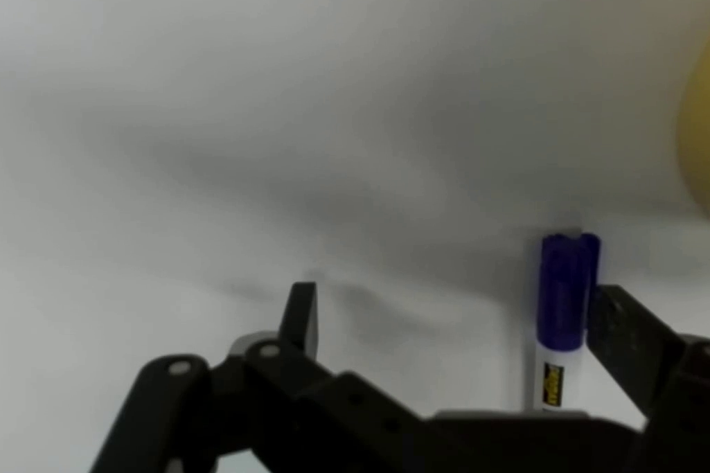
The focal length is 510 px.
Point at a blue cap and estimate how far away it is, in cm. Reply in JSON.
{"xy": [569, 266], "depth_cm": 15.9}
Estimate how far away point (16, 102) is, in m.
0.150
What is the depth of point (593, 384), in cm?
19.8
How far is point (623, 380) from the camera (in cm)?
13.9
